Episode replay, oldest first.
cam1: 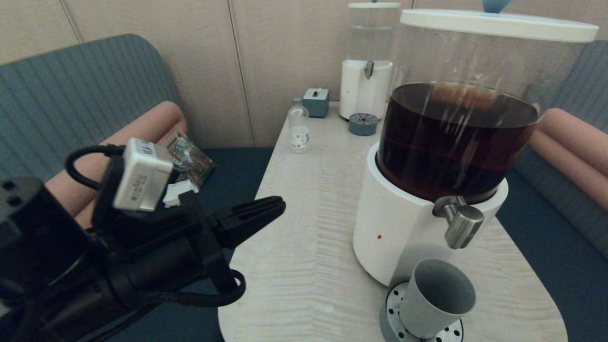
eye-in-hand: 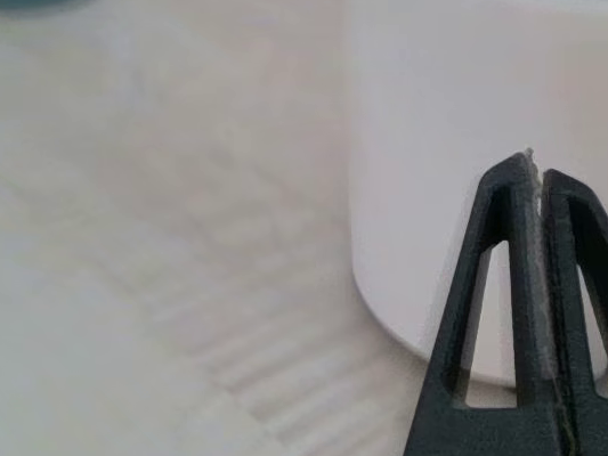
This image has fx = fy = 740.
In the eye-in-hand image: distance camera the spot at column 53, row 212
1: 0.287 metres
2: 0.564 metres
2: 0.564 metres

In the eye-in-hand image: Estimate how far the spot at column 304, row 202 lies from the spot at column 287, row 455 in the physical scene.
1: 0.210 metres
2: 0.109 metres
1: 0.210 metres

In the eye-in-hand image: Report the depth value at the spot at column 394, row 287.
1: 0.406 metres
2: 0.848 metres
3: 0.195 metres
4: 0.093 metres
1: 0.406 metres

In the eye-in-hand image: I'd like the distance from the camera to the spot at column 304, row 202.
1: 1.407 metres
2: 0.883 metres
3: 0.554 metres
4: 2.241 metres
3: 0.554 metres

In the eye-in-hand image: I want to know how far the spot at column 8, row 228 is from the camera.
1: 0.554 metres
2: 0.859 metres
1: 0.554 metres

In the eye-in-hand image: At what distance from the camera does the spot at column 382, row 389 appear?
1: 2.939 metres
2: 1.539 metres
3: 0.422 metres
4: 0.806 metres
3: 0.422 metres

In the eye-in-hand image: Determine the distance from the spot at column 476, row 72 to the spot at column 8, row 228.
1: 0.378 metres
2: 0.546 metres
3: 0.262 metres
1: 0.378 metres

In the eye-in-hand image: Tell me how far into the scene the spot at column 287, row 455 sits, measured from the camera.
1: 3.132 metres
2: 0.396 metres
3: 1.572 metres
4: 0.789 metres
2: 0.396 metres

